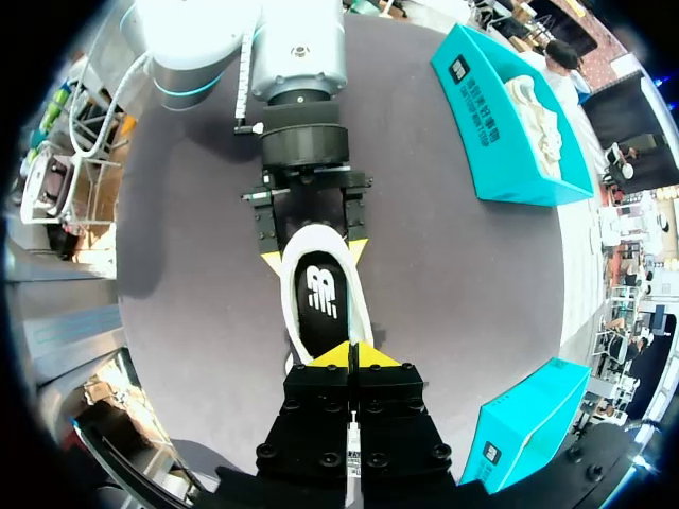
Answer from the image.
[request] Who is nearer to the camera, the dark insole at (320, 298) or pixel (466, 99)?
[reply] The dark insole at (320, 298).
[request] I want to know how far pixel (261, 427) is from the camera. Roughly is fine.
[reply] 256 millimetres.
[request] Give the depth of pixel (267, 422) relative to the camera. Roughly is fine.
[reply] 259 millimetres.
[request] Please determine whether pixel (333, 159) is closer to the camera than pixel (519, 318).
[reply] Yep.
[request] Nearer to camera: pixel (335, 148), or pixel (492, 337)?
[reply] Pixel (335, 148).
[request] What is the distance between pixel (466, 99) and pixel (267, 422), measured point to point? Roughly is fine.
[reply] 638 millimetres.
